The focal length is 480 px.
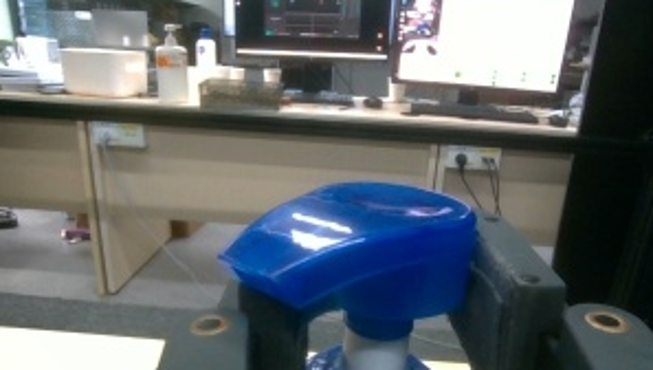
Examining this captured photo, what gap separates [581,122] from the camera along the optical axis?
112.0 centimetres

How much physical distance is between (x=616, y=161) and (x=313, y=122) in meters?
0.74

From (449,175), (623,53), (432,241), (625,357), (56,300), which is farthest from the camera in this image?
(56,300)

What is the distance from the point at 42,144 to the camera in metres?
1.66

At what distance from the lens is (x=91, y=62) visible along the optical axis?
159.9 cm

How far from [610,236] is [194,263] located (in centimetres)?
159.7

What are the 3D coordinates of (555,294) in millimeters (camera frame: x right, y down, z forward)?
(35, 17, 72)

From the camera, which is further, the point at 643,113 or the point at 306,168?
the point at 306,168

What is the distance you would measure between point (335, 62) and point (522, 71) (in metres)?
0.71

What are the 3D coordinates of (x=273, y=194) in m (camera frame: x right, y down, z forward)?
(-0.180, 0.036, 1.654)

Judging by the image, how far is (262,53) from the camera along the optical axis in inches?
74.78

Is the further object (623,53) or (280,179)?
(280,179)

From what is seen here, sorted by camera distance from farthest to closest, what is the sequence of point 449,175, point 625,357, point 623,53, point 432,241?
point 449,175
point 623,53
point 432,241
point 625,357

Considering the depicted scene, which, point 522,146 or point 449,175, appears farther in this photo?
point 449,175

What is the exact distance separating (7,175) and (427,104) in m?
1.51

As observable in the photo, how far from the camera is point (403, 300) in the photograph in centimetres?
8.3

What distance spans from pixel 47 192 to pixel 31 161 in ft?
0.38

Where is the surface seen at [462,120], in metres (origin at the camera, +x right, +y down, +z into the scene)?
(0.450, -0.212, 1.578)

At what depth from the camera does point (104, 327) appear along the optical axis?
5.315ft

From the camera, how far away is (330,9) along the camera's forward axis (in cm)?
183.9

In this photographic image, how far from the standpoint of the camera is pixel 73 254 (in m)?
2.11

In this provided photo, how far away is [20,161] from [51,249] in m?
0.61

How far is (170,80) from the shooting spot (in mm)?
1568
